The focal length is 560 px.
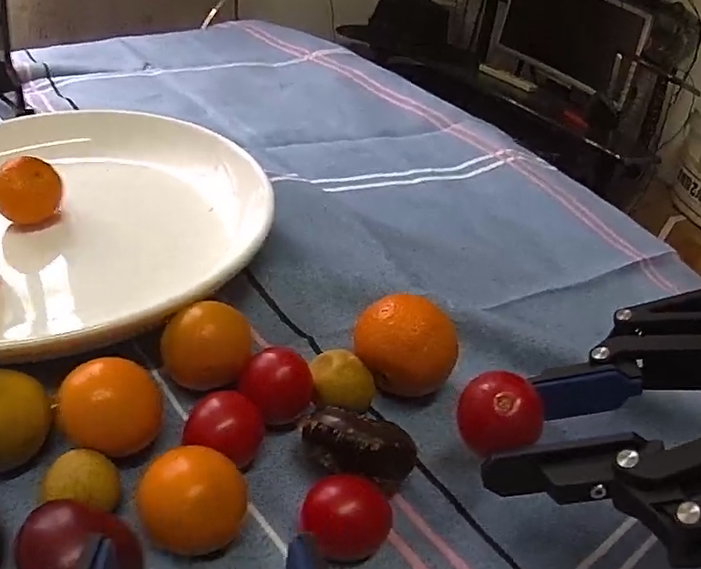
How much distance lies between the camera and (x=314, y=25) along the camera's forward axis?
1.370m

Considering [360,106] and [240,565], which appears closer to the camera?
[240,565]

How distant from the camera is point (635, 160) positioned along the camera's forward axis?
103.6 cm

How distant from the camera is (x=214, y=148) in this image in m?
0.350

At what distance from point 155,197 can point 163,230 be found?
0.127 ft

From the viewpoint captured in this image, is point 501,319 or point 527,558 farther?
point 501,319

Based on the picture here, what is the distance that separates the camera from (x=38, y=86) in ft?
1.673

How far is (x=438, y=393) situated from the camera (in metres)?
0.254

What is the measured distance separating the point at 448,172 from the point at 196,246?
256mm

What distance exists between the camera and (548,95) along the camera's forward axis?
121.3 cm

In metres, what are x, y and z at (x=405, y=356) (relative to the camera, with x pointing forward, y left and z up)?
(0.226, -0.022, -0.028)

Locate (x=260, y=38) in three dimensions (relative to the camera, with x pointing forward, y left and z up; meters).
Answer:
(0.748, 0.106, 0.357)

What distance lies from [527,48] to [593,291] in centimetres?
136.1

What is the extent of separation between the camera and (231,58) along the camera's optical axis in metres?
0.651

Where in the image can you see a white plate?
(170, 269)

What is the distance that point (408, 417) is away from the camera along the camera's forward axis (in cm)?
23.9

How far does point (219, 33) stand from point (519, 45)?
1072 mm

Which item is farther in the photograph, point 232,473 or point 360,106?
point 360,106
